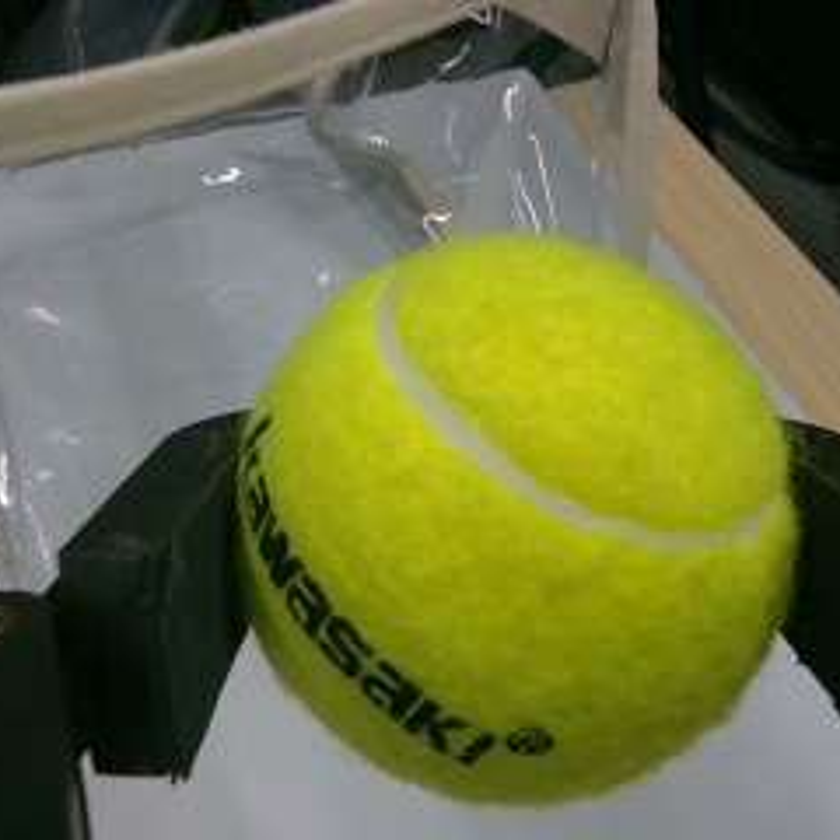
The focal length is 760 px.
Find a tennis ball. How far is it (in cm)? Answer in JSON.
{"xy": [516, 516], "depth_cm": 6.7}
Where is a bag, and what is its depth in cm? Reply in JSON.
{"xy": [22, 267], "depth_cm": 36.0}
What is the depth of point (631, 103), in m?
0.230
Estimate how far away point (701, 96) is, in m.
1.404
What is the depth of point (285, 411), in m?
0.080
